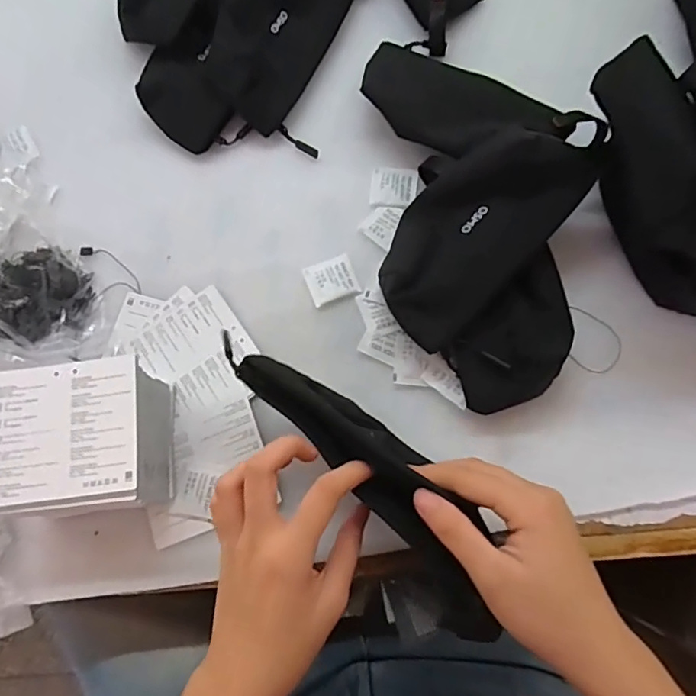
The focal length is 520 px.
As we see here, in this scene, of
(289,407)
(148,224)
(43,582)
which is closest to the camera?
(289,407)

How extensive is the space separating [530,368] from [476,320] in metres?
0.053

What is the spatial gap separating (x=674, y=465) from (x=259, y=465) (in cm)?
31.6

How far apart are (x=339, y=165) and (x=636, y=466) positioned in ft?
1.168

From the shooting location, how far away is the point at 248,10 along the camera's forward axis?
1.611 feet

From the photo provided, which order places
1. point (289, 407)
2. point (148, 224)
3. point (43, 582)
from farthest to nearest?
point (148, 224)
point (43, 582)
point (289, 407)

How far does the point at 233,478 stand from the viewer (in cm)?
29.0

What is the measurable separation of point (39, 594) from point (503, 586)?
335 mm

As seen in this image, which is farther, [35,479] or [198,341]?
[198,341]

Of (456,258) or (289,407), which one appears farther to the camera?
(456,258)

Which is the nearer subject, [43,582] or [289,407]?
[289,407]

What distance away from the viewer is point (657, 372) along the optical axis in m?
0.415

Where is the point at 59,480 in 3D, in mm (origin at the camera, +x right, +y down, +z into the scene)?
(-187, 86, 340)

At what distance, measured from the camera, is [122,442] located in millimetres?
344

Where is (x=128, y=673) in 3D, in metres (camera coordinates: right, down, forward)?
(-0.179, 0.266, 0.427)

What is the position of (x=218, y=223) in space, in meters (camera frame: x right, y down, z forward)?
(-0.116, -0.112, 0.470)

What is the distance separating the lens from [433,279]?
1.320 ft

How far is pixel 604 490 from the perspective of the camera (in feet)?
1.297

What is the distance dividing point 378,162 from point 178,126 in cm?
18.8

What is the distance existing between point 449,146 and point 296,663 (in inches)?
15.79

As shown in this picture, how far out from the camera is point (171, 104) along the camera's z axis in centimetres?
48.6

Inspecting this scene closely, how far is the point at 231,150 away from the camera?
1.616 feet

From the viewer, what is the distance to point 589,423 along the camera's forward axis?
414mm
